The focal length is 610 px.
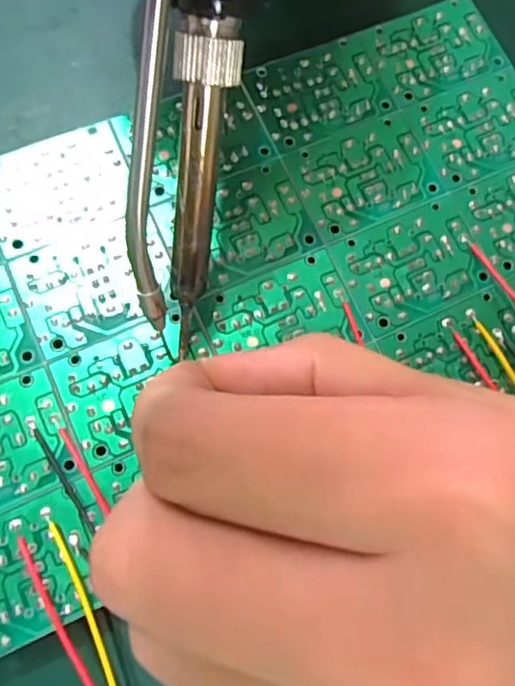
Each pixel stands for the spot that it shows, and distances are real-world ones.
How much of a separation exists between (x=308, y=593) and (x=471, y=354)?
0.282 ft

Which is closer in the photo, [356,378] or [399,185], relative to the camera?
[356,378]

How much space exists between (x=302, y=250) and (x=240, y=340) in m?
0.03

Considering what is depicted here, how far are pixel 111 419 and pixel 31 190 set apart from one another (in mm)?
58

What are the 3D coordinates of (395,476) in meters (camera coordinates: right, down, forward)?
(0.016, 0.015, 0.072)

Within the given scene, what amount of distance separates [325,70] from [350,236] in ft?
0.15

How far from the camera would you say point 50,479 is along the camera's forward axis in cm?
13.2

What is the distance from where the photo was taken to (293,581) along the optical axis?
76 mm

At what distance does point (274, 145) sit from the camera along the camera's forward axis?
0.15m

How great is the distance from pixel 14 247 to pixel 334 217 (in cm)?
7.6

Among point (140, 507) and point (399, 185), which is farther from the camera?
point (399, 185)

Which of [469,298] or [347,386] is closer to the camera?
[347,386]

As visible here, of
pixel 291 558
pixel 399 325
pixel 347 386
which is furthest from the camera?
pixel 399 325

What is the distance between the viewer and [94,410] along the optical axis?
0.445 ft

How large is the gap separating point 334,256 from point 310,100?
0.140ft

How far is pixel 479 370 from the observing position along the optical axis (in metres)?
0.14

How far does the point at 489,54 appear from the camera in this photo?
16.2 centimetres

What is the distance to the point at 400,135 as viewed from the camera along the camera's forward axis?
155 millimetres

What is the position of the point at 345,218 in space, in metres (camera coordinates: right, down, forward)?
(0.022, -0.031, 0.149)

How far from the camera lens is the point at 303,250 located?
0.15 m

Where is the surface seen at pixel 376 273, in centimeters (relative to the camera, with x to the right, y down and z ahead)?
(2.9, -1.7, 14.7)

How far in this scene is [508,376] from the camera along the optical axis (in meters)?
0.14

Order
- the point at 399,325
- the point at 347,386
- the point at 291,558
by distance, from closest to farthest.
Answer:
the point at 291,558 < the point at 347,386 < the point at 399,325
